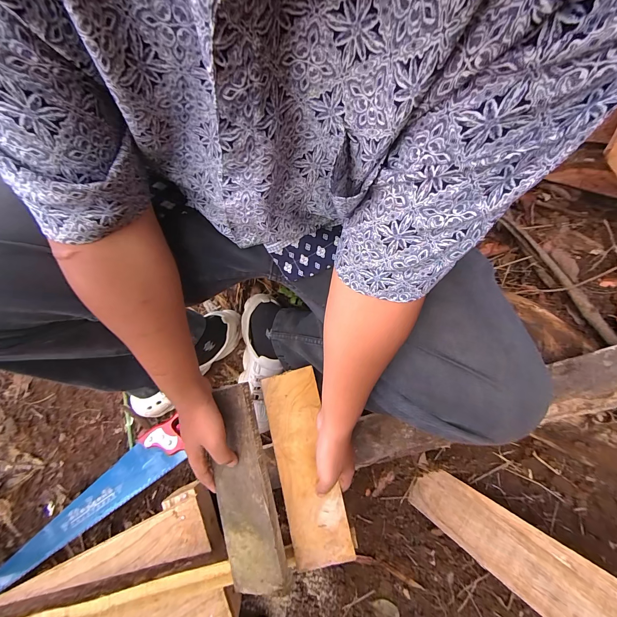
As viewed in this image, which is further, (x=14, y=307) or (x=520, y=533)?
(x=520, y=533)

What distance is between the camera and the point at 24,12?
149 millimetres

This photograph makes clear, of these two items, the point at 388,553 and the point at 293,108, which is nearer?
the point at 293,108

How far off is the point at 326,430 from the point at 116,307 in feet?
0.977

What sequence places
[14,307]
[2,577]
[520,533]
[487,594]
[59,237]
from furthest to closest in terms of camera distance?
[2,577] → [487,594] → [520,533] → [14,307] → [59,237]

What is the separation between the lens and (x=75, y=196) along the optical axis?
21.9 cm

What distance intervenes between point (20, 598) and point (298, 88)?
0.770 m

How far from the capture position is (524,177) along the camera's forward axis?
187mm

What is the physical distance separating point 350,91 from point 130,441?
0.749 metres

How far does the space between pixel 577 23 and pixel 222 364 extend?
0.697 metres

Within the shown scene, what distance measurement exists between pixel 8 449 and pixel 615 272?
1.268 m

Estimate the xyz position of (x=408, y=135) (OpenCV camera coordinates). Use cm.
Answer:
(6.3, -10.9, 18.9)

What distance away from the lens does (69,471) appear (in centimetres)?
62.5

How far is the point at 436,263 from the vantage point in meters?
0.245

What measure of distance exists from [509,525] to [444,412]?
0.983 ft

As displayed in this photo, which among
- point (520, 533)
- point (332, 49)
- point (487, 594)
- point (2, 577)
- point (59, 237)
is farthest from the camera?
point (2, 577)

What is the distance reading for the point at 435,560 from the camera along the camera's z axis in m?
0.543

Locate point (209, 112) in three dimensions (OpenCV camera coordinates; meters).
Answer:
(-0.075, -0.149, 0.228)

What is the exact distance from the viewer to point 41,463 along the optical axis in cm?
63.7

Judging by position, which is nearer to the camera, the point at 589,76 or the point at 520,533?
the point at 589,76

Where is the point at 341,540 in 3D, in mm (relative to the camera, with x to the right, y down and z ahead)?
(51, 357, 461)

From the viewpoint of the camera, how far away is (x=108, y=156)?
23.0 centimetres

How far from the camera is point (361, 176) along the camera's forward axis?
0.759ft
